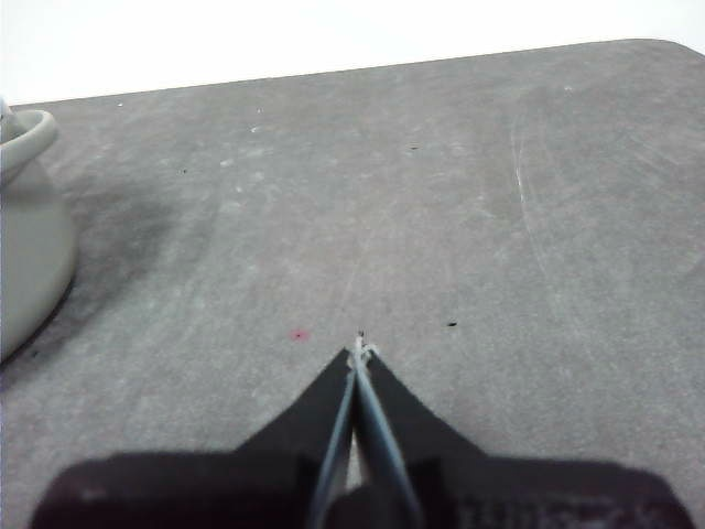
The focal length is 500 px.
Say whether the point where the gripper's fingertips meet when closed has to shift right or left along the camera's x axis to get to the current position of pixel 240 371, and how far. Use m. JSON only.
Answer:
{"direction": "left", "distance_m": 0.066}

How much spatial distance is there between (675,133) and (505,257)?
245 millimetres

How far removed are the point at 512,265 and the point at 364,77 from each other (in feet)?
1.43

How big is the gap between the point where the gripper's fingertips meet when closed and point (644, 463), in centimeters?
15.5

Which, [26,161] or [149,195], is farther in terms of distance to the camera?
[149,195]

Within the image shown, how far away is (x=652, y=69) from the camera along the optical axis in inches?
22.81

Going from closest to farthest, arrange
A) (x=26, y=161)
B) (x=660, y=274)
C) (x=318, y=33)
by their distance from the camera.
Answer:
(x=26, y=161)
(x=660, y=274)
(x=318, y=33)

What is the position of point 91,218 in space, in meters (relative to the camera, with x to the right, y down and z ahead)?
(-0.231, -0.038, 0.429)

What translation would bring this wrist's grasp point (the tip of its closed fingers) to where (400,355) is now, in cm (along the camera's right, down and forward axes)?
(2.2, 2.5, 13.9)

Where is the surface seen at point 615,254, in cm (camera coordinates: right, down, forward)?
(16.4, -0.6, 32.2)

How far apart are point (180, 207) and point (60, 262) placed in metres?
0.13

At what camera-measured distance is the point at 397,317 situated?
297 mm

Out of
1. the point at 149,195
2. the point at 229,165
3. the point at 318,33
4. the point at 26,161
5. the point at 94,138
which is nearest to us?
the point at 26,161

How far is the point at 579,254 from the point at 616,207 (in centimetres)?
6.7

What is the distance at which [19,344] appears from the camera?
0.939 feet

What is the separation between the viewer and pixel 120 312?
0.33m

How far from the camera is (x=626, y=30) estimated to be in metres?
0.67

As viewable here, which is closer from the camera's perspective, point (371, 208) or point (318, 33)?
point (371, 208)

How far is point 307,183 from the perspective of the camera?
0.44m

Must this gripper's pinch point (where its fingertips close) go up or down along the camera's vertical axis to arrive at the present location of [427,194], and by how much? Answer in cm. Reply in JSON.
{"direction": "up", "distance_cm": 8.2}

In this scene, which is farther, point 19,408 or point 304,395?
point 19,408

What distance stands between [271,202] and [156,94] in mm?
390

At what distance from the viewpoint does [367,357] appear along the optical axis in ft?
0.40

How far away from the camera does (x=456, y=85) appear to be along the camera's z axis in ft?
1.99

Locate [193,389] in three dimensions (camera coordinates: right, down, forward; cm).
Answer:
(-9.0, 6.8, 26.7)

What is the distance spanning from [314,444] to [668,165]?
0.43 m

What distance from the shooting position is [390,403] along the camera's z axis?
96mm
